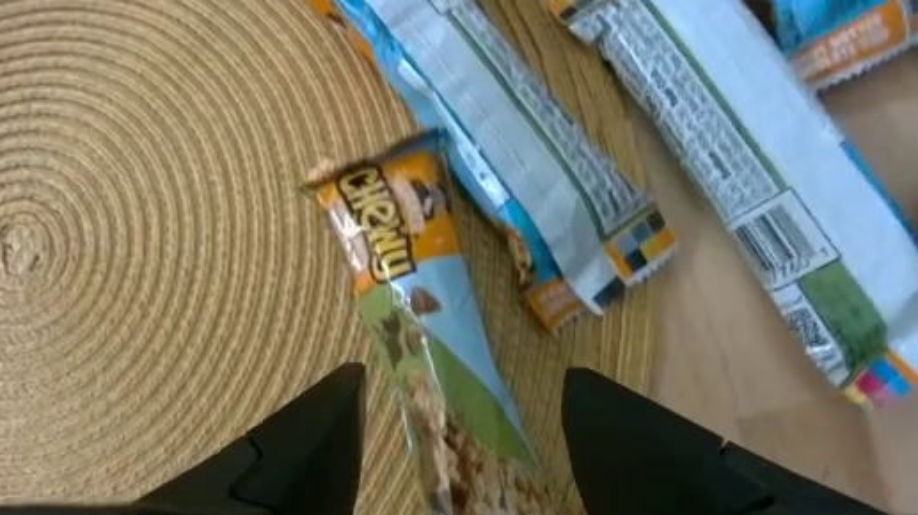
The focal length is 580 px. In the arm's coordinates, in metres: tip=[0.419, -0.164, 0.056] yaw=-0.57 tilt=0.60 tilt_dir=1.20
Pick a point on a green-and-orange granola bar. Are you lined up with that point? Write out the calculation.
Green-and-orange granola bar: at (446, 384)
Going straight down, the gripper lands at: (483, 405)
Error right in the picture ≈ -0.009 m
Error up in the picture ≈ 0.005 m
Picture right, in the arm's axes = (cos(yaw), sin(yaw)) = (cos(-0.57), sin(-0.57)) = (0.842, -0.540)
Picture up, in the arm's axes = (-sin(yaw), cos(yaw)) = (0.540, 0.842)
Move = error right × picture right + error up × picture up = -0.009 × (0.842, -0.540) + 0.005 × (0.540, 0.842) = (-0.005, 0.009) m
New position = tip + move = (0.419, -0.164) + (-0.005, 0.009) = (0.414, -0.155) m
Distance to move = √((-0.005)² + 0.009²) = 0.010 m
Lined up (within 0.02 m)? 0.010 < 0.02, so yes
